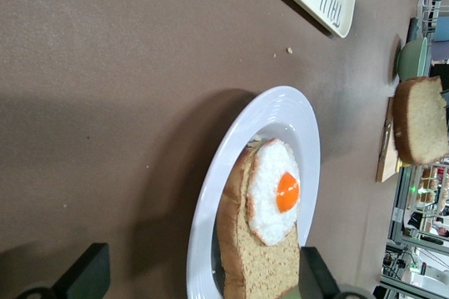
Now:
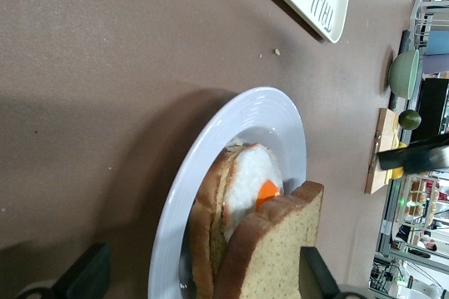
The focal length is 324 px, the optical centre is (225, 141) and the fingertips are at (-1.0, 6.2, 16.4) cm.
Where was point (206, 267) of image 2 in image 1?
[233, 253]
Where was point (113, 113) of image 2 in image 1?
[149, 117]
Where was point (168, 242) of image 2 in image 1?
[202, 230]
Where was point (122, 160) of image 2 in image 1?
[157, 159]
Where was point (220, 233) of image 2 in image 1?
[245, 222]
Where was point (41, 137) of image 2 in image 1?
[92, 142]
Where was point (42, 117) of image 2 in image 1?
[93, 125]
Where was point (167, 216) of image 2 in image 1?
[202, 207]
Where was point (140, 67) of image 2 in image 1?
[170, 74]
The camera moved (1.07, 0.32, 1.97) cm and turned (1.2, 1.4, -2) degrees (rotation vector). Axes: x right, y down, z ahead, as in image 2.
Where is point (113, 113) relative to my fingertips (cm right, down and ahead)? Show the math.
Match in image 1: (149, 117)
Lens distortion: small
With the camera's turn undone = (149, 117) rotated by (-1.2, -1.4, 2) degrees = (141, 121)
Shift in x = 141 - 113 = 28 px
Pixels from centre = 141 - 225 = -84 px
Depth = (focal length × move right - pixels from centre × move ahead) / shift = (324 × 1.07 - (-84) × 1.97) / 28 = (346.68 - (-165.48)) / 28 = 512.16 / 28 = 18.3 cm
Right of the camera = (x - centre x) × depth / focal length = (113 - 225) × 18.3 / 324 = -6.3 cm
Down from the camera = (y - centre y) × depth / focal length = (113 - 141) × 18.3 / 324 = -1.6 cm
From the fingertips = (right, down, depth) - fingertips = (-6.3, -1.6, 18.3) - (-1.0, 6.2, 16.4) = (-5.3, -7.8, 1.9) cm
Would the fingertips close on that exact spot? no
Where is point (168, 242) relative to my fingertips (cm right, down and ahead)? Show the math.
Match in image 1: (202, 230)
Lens distortion: small
With the camera's turn undone = (202, 230) rotated by (-1.2, -1.4, 2) degrees = (191, 237)
Shift in x = 191 - 168 = 23 px
Pixels from centre = 191 - 225 = -34 px
Depth = (focal length × move right - pixels from centre × move ahead) / shift = (324 × 1.07 - (-34) × 1.97) / 23 = (346.68 - (-66.98)) / 23 = 413.66 / 23 = 18.0 cm
Right of the camera = (x - centre x) × depth / focal length = (168 - 225) × 18.0 / 324 = -3.2 cm
Down from the camera = (y - centre y) × depth / focal length = (242 - 141) × 18.0 / 324 = 5.6 cm
From the fingertips = (right, down, depth) - fingertips = (-3.2, 5.6, 18.0) - (-1.0, 6.2, 16.4) = (-2.2, -0.6, 1.6) cm
Would the fingertips close on that exact spot? no
